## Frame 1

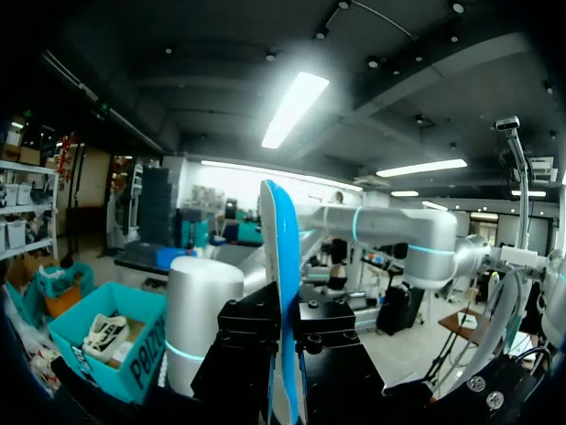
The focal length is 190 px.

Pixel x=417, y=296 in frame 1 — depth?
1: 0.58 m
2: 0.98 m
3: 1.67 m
3
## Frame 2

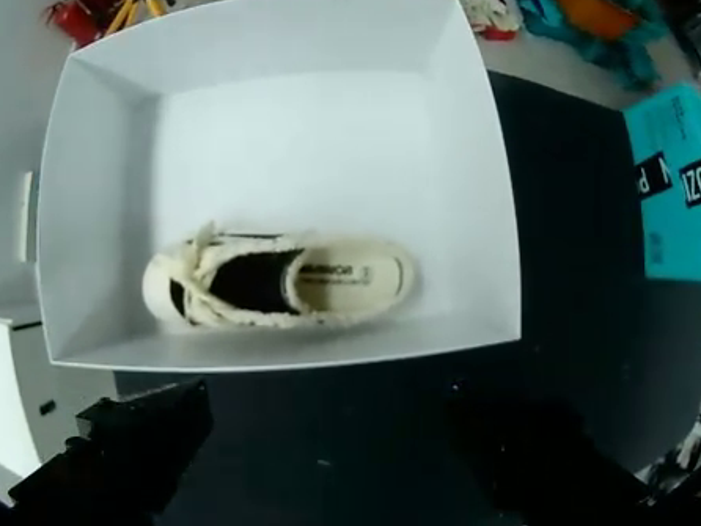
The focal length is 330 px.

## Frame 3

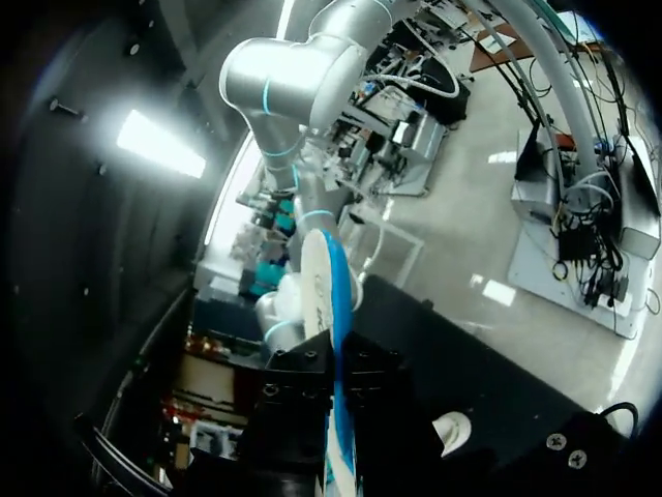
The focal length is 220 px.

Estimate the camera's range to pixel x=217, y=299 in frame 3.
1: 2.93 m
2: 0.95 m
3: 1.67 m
3
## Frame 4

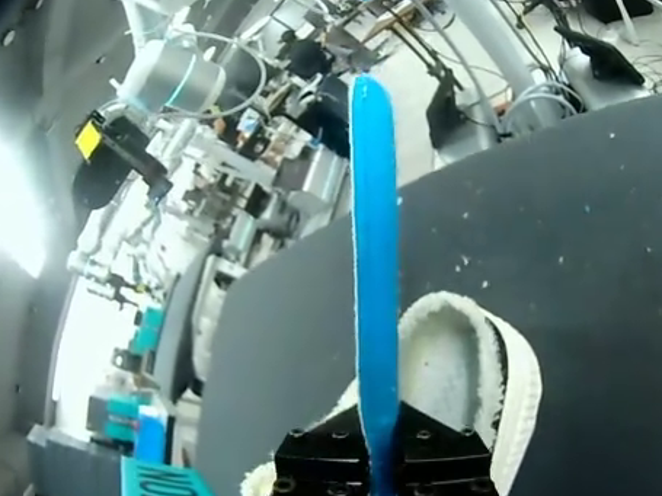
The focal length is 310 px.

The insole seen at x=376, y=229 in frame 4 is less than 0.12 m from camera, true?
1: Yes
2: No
1
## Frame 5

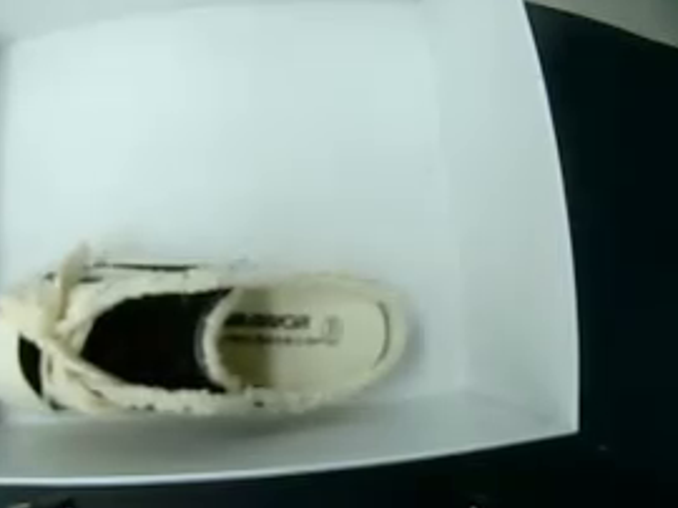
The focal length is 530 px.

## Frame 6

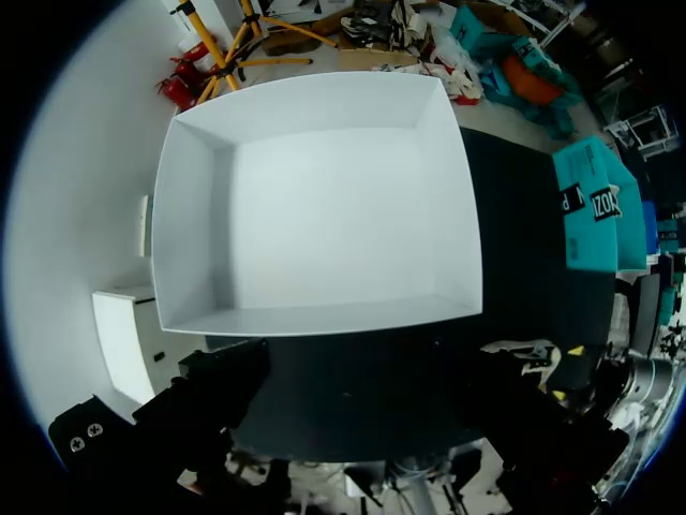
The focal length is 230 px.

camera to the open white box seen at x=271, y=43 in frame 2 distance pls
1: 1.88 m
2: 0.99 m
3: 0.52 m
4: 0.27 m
4
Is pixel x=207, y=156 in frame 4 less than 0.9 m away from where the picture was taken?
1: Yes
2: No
2
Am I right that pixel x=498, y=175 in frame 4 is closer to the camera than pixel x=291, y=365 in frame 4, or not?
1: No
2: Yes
2
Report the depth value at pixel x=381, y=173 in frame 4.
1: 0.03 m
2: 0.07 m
2
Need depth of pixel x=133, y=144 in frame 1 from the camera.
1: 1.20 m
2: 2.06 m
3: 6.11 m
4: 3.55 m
4
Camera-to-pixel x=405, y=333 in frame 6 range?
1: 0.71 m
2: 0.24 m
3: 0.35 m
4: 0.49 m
3
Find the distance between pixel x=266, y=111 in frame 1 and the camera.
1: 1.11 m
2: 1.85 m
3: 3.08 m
3
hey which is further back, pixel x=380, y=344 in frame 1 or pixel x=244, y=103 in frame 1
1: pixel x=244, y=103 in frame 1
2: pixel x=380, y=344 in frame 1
1
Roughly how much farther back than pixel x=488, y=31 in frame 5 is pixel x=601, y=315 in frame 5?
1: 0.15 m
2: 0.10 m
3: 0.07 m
2
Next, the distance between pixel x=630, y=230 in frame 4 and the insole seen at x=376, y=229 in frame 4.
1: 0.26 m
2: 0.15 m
2
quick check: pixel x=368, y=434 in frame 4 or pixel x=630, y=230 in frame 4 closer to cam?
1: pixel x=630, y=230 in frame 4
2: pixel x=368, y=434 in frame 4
2
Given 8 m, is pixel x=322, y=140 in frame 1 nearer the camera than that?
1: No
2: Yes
2
